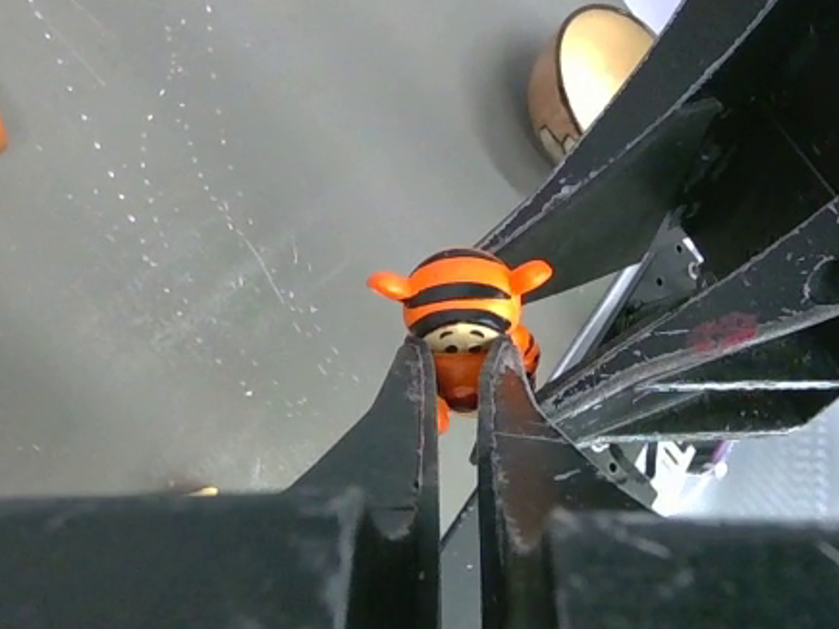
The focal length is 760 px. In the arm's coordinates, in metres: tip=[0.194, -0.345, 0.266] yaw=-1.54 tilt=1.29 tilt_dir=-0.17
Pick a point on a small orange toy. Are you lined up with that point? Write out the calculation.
Small orange toy: at (460, 301)
Going straight down, the gripper lands at: (163, 467)
Offset right in the image: about -0.009 m (measured in the arm's xy plane; from this camera angle, the point appears right of the landing spot)
Offset up in the image: about 0.007 m
Image right, in the arm's axes = (cos(yaw), sin(yaw)) = (cos(-1.54), sin(-1.54)) = (0.031, -1.000)
Image up, in the arm's axes = (-sin(yaw), cos(yaw)) = (1.000, 0.031)
Move = offset right * image right + offset up * image up = -0.009 * (0.031, -1.000) + 0.007 * (1.000, 0.031) = (0.007, 0.009) m
Goal = tip + move = (0.194, -0.345) + (0.007, 0.009) = (0.201, -0.336) m
Length of the move = sqrt(0.007^2 + 0.009^2) = 0.011 m
Lined up (within 0.02 m)? 0.011 < 0.02, so yes
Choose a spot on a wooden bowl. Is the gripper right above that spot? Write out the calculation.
Wooden bowl: at (600, 41)
Going straight down, the gripper lands at: (163, 467)
Offset right in the image: about 0.233 m
Offset up in the image: about 0.289 m
Image right, in the arm's axes = (cos(yaw), sin(yaw)) = (cos(-1.54), sin(-1.54)) = (0.031, -1.000)
Image up, in the arm's axes = (-sin(yaw), cos(yaw)) = (1.000, 0.031)
Move = offset right * image right + offset up * image up = 0.233 * (0.031, -1.000) + 0.289 * (1.000, 0.031) = (0.296, -0.224) m
Goal = tip + move = (0.194, -0.345) + (0.296, -0.224) = (0.490, -0.569) m
Length of the move = sqrt(0.296^2 + (-0.224)^2) = 0.371 m
Lined up (within 0.02 m)? 0.371 >= 0.02, so no
